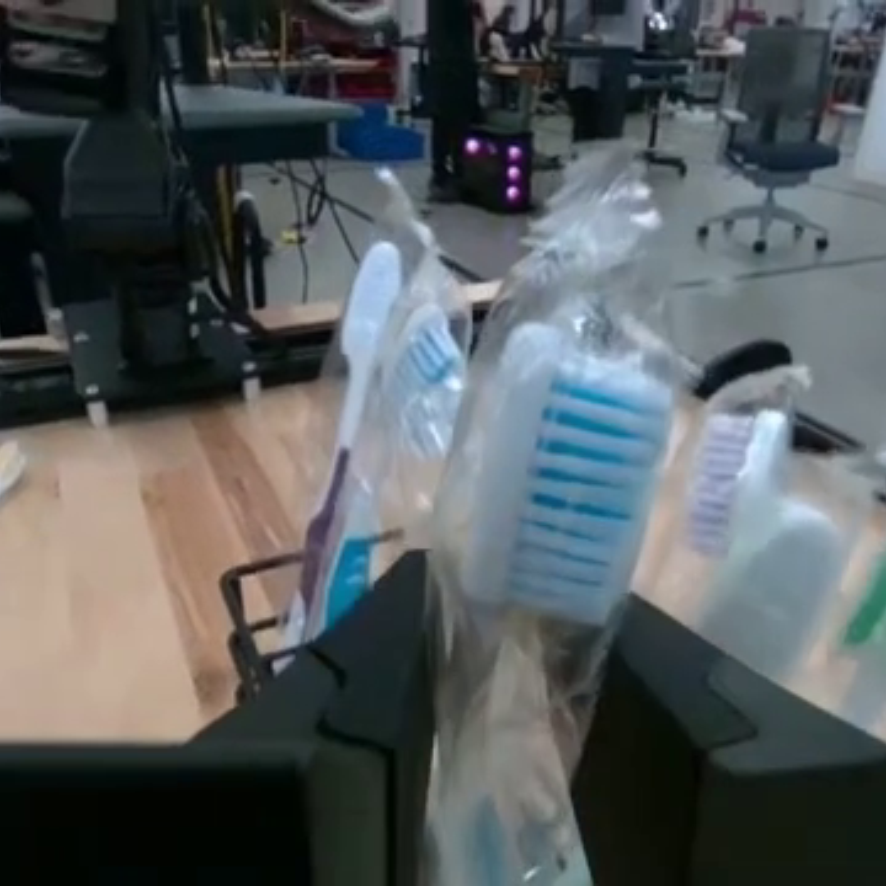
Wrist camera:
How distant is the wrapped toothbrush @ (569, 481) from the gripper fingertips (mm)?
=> 37
